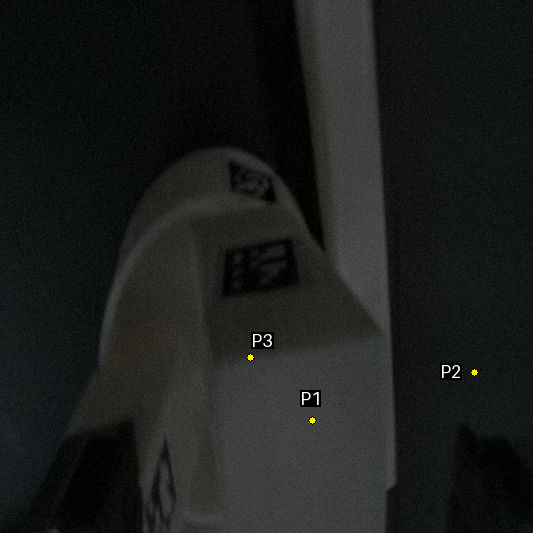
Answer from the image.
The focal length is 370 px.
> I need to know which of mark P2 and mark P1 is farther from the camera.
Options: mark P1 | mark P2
mark P2
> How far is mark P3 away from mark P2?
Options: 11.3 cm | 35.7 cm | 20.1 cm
20.1 cm
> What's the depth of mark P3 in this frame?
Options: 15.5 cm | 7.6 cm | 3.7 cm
7.6 cm
